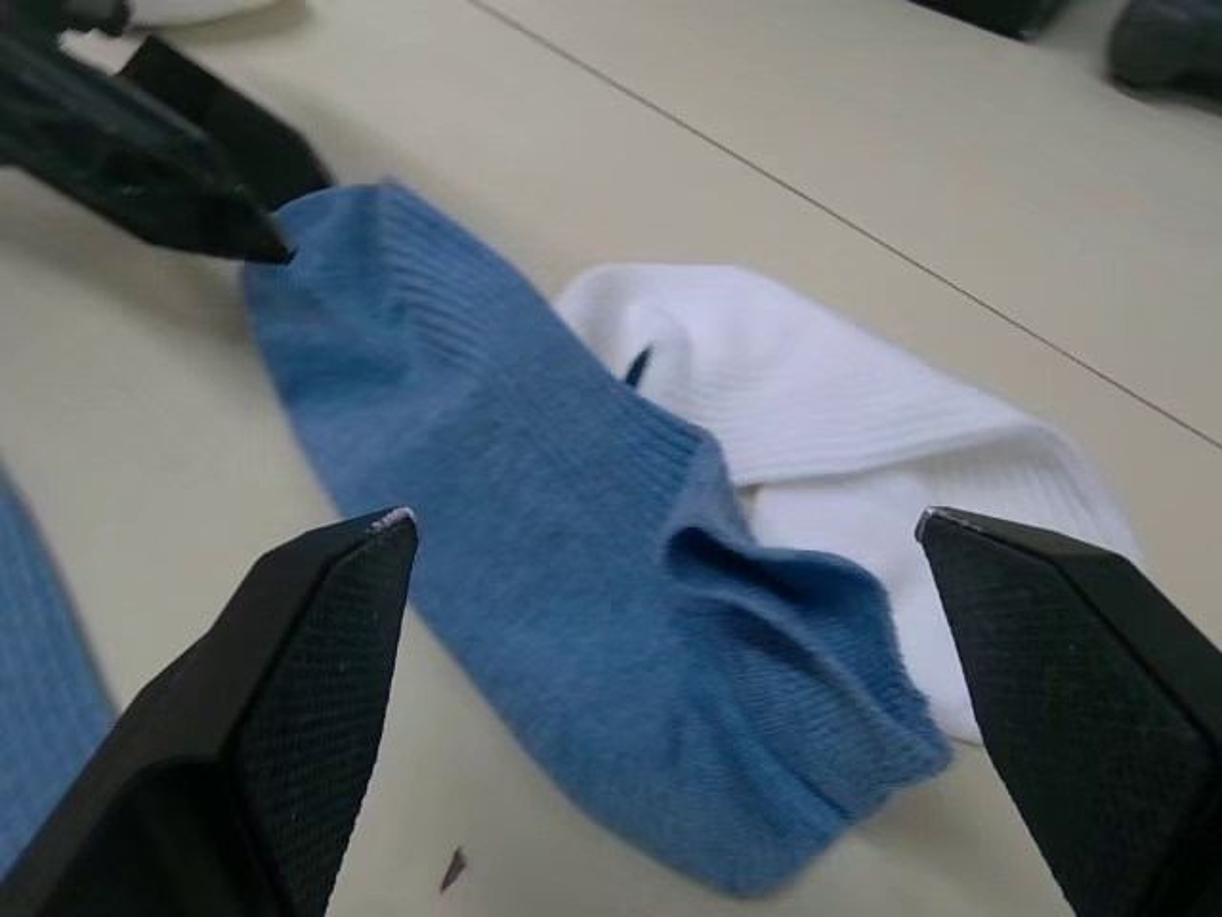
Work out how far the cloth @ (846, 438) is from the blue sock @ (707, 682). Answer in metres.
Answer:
About 0.077 metres.
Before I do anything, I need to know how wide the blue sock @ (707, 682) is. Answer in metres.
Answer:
About 0.072 metres.
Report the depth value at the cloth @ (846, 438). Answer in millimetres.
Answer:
About 192 millimetres.
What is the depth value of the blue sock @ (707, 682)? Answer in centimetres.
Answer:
About 15.1 centimetres.
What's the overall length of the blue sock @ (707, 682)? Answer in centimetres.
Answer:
About 19.7 centimetres.
